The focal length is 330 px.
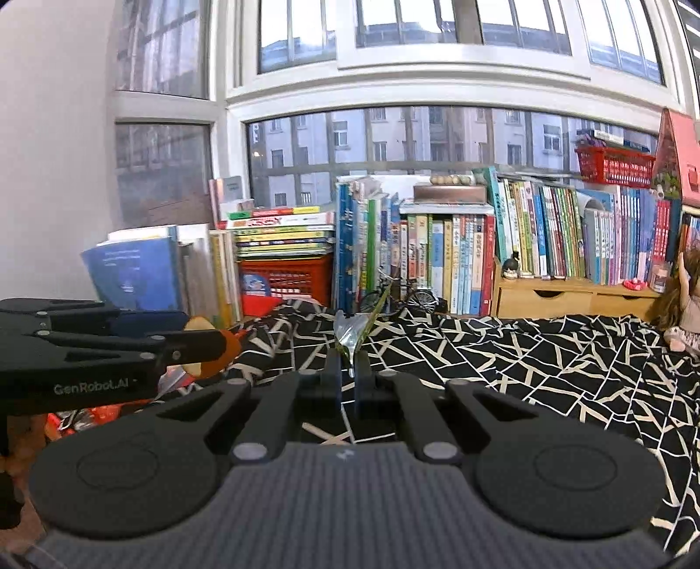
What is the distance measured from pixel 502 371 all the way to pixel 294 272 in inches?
18.73

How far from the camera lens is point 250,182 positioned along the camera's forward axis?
38.71 inches

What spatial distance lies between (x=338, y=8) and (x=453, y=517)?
98.6cm

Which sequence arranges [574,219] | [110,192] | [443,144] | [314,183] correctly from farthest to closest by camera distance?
[314,183]
[443,144]
[574,219]
[110,192]

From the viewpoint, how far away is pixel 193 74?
2.450 feet

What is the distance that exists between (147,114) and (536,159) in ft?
3.420

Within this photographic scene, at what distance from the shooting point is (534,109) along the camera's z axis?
66.1 cm

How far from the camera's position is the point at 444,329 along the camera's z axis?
0.599 m

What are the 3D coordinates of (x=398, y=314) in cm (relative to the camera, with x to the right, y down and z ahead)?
(11.2, 7.5, 69.3)

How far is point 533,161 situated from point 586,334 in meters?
0.516

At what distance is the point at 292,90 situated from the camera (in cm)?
81.1

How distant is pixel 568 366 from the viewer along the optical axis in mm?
466

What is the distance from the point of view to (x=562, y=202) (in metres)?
0.607

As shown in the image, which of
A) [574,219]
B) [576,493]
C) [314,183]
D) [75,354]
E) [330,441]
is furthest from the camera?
[314,183]

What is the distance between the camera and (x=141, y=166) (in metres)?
0.633

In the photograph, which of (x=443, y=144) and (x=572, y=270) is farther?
(x=443, y=144)

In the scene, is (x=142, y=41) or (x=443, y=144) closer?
(x=142, y=41)

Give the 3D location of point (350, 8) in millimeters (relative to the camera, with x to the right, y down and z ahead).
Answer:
(10, -728, 647)

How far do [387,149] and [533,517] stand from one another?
964 mm

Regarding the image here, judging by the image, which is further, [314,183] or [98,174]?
[314,183]

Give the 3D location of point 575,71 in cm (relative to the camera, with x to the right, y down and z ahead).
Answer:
(58.2, -53.1, 54.2)

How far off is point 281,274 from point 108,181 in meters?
0.448

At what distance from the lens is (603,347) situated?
1.619 ft
